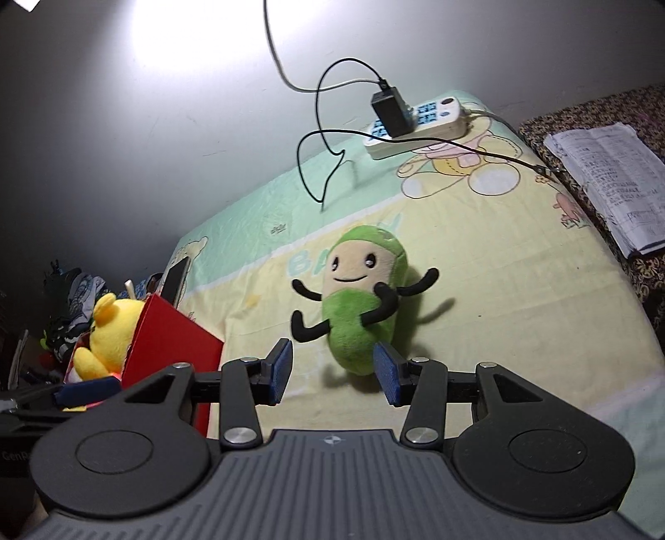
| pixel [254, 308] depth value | 41 cm. |
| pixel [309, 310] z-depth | 35 cm. |
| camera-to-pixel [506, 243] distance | 27 cm. |
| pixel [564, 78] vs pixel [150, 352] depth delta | 16 cm. |
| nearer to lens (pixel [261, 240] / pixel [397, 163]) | Pixel [397, 163]. |
